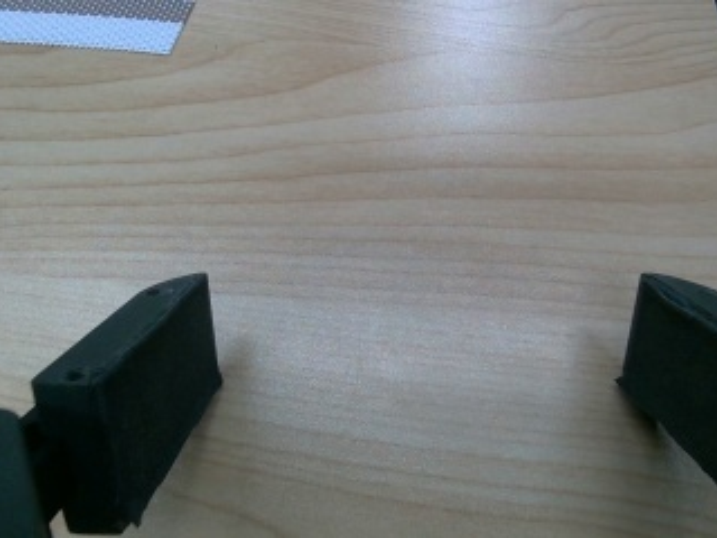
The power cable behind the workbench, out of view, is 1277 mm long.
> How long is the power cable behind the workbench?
The power cable is 1277 mm long.
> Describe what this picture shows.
Two black gripper fingers are spread apart over a light wood-grain tabletop, with the corner of a grey and white woven piece at the top left.
> What depth would a depth sensor at the camera report for the spot at pixel (x=579, y=193)? Tell me briefly.
12.0 cm from the camera.
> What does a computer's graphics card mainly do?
Renders images for the display
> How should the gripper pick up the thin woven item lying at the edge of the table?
Pinch it gently by its edge and lift slowly, since it lies flat on the surface.
> Find the depth of the mat near (x=50, y=25). Tell me briefly.
That's 15.7 cm.
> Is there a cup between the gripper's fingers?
No, nothing is there.
